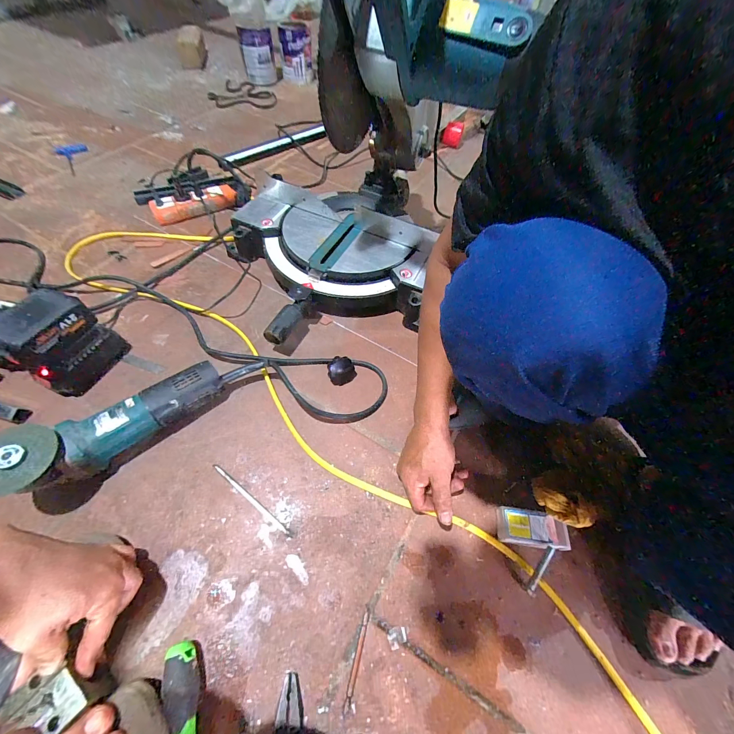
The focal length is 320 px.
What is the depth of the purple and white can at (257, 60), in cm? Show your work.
Opposite edges: (253, 27), (263, 86)
Actual span: about 22.4 cm
Apparent span = sqrt((263 - 253)^2 + (86 - 27)^2) = 60 px
Depth = focal length * actual span / apparent span = 320 * 22.4 / 60 = 119.5 cm
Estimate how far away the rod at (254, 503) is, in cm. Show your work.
Opposite edges: (213, 466), (291, 536)
Actual span: about 15.0 cm
Apparent span = sqrt((291 - 213)^2 + (536 - 466)^2) = 105 px
Depth = focal length * actual span / apparent span = 320 * 15.0 / 105 = 45.7 cm
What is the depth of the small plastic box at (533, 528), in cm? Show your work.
Opposite edges: (497, 523), (568, 534)
Actual span: about 10.1 cm
Apparent span = sqrt((568 - 497)^2 + (534 - 523)^2) = 72 px
Depth = focal length * actual span / apparent span = 320 * 10.1 / 72 = 44.9 cm
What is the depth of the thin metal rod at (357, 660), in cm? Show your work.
Opposite edges: (368, 604), (345, 716)
Actual span: about 13.3 cm
Apparent span = sqrt((368 - 345)^2 + (716 - 604)^2) = 114 px
Depth = focal length * actual span / apparent span = 320 * 13.3 / 114 = 37.3 cm
